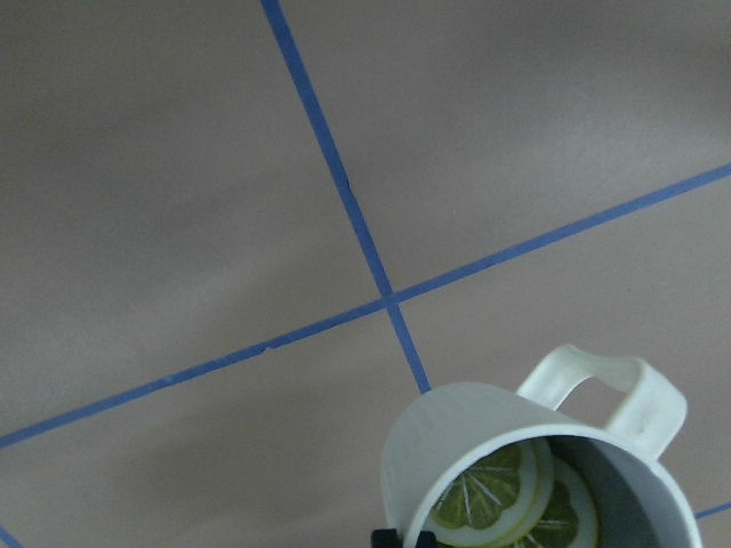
From the lens, pixel (x=115, y=33) is about 31.0 cm away.
From the lens, pixel (x=45, y=464) is about 43.8 cm away.
Of pixel (x=343, y=233) and pixel (x=531, y=499), the one with the larger depth is pixel (x=343, y=233).
Pixel (x=175, y=209) sits 35.9 cm from the camera.
A string stretched from pixel (x=531, y=499) to pixel (x=458, y=265) would measure 22.2 cm.
In camera coordinates, pixel (x=274, y=408) has a depth of 44.2 cm.
The range from the camera to pixel (x=458, y=265) is 40.5 cm.
